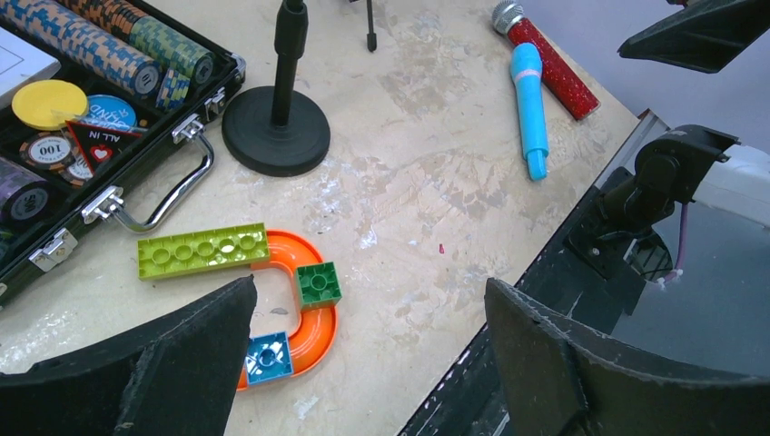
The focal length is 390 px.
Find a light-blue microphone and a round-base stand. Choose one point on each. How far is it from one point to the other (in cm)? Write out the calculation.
Light-blue microphone: pixel (525, 58), depth ≈ 57.5 cm
Round-base stand: pixel (279, 150), depth ≈ 38.6 cm
Difference in the image plane ≈ 35.4 cm
Depth difference = 57.5 - 38.6 = 18.9 cm
Distance = sqrt(difference in the image plane^2 + depth difference^2) = sqrt(35.4^2 + 18.9^2) = 40.1 cm
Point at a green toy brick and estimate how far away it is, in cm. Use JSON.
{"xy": [180, 254], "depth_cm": 30.8}
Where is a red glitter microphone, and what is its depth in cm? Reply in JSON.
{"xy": [511, 24], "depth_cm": 62.0}
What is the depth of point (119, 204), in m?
0.297
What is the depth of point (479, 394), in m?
0.352
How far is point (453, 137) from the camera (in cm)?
50.0
